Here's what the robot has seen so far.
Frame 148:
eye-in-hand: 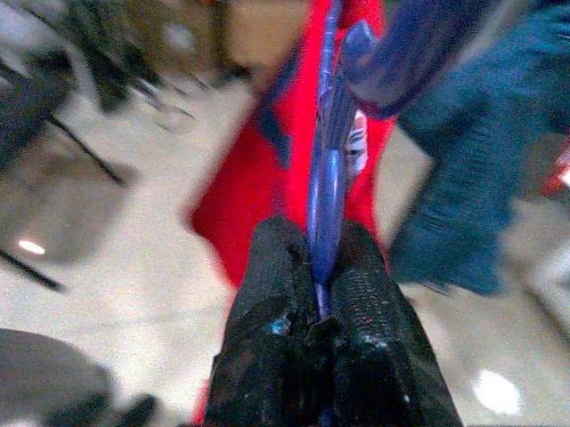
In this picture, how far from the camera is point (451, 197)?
15 inches
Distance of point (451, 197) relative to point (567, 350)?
34 inches
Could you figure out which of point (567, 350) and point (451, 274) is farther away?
point (567, 350)
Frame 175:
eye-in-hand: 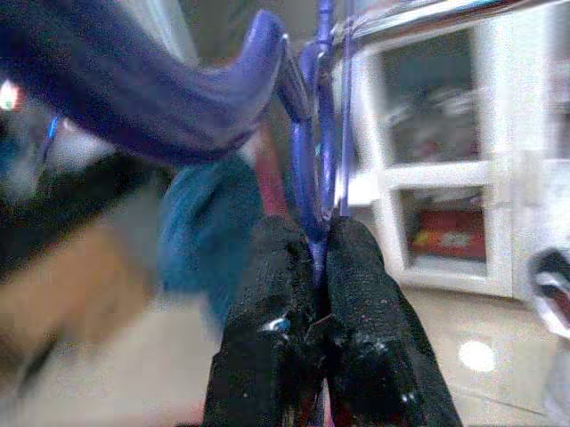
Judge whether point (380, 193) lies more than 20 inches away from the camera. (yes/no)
yes
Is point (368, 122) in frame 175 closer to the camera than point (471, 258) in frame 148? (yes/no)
no
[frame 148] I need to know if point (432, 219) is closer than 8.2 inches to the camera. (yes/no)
no
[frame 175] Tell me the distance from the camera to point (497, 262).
36 inches
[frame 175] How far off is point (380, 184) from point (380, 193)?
1 inch
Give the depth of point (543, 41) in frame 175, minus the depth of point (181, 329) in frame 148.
-8 inches
